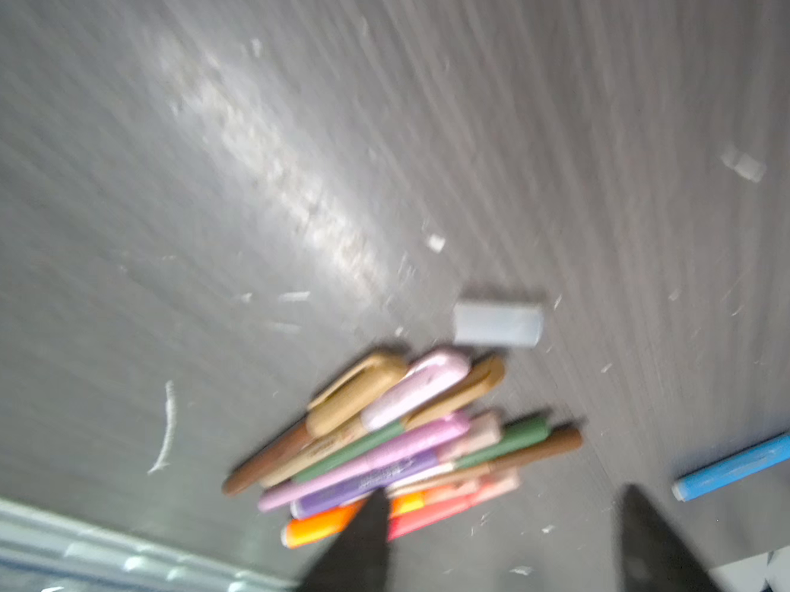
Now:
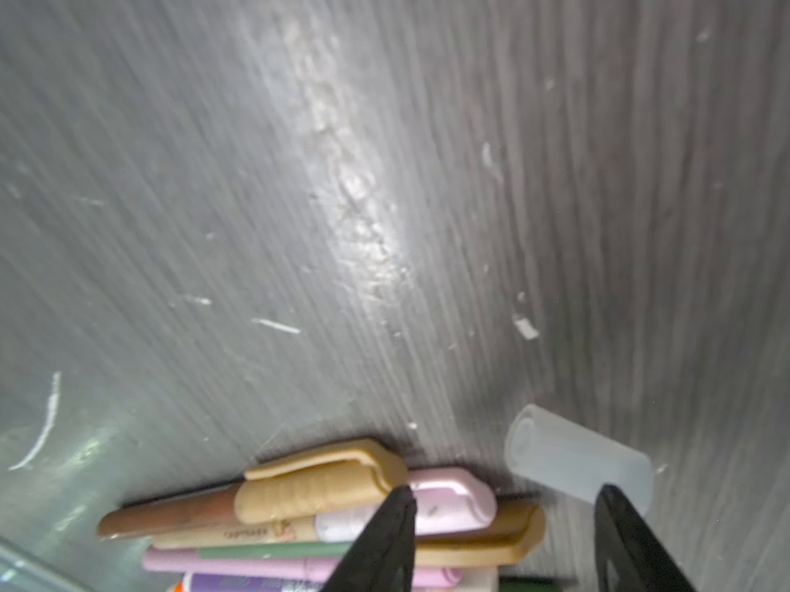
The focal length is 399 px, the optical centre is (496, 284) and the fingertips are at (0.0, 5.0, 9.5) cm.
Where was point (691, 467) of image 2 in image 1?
[574, 295]
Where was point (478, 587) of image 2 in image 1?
[484, 431]
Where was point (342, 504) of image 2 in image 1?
[373, 395]
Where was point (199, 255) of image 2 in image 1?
[236, 268]
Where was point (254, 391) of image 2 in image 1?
[294, 346]
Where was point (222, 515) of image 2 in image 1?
[302, 439]
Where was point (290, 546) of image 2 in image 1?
[352, 445]
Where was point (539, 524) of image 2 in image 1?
[499, 366]
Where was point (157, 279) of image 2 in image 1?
[217, 292]
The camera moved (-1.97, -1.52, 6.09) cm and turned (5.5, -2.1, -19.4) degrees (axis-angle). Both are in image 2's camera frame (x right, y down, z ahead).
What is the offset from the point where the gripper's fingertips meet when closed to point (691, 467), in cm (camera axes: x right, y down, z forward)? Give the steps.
In image 1: (574, 295)
Lens distortion: small
Corrected for the turn = (574, 295) rotated by (-5.5, 2.1, 19.4) degrees = (575, 361)
Parallax in x = 575 − 691 = -116 px
Pixels from centre = 575 − 496 = 79 px
Depth = (focal length × move right − pixels from centre × move ahead) / parallax = (399 × (-1.97) − 79 × 6.09) / (-116) = (-786.03 − 481.11) / (-116) = -1267.14 / (-116) = 10.9 cm
Right of the camera ≈ 5.3 cm
Down from the camera ≈ 4.7 cm
From the fingertips = (right, down, depth) − fingertips = (5.3, 4.7, 10.9) − (0.0, 5.0, 9.5) = (5.3, -0.3, 1.4) cm
If I closed now, would that point be between the fingertips? no
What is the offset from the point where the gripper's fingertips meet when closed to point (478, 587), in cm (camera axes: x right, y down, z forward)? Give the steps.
In image 1: (484, 431)
Lens distortion: small
Corrected for the turn = (484, 431) rotated by (-5.5, 2.1, 19.4) degrees = (442, 464)
Parallax in y = 464 − 587 = -123 px
Pixels from centre = 464 − 284 = 180 px
Depth = (focal length × move down − pixels from centre × move ahead) / parallax = (399 × (-1.52) − 180 × 6.09) / (-123) = (-606.48 − 1096.2) / (-123) = -1702.68 / (-123) = 13.8 cm
Right of the camera ≈ -0.7 cm
Down from the camera ≈ 9.8 cm
From the fingertips = (right, down, depth) − fingertips = (-0.7, 9.8, 13.8) − (0.0, 5.0, 9.5) = (-0.7, 4.8, 4.3) cm
If I closed now, would that point be between the fingertips? no
